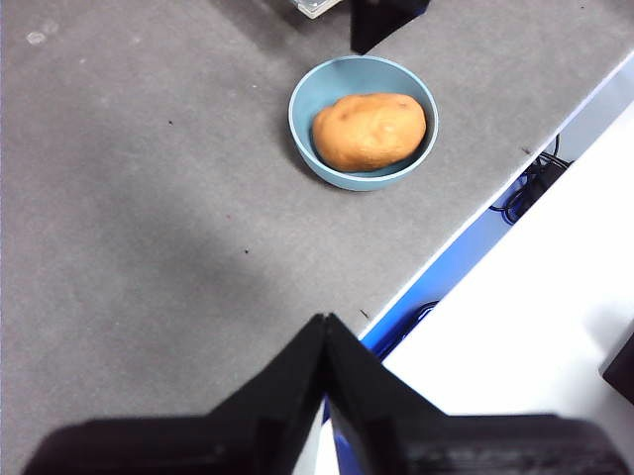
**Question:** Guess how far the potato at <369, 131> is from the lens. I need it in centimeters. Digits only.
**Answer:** 35.1

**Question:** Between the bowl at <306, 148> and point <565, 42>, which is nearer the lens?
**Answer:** bowl at <306, 148>

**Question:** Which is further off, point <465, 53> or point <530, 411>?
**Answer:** point <465, 53>

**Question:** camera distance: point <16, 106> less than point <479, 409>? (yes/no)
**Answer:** no

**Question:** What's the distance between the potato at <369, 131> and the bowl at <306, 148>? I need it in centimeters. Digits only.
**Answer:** 6.0

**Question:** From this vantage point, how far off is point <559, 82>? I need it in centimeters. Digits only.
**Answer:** 44.7

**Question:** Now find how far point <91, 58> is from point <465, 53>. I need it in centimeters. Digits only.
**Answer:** 36.5

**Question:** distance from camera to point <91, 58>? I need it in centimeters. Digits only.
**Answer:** 43.2

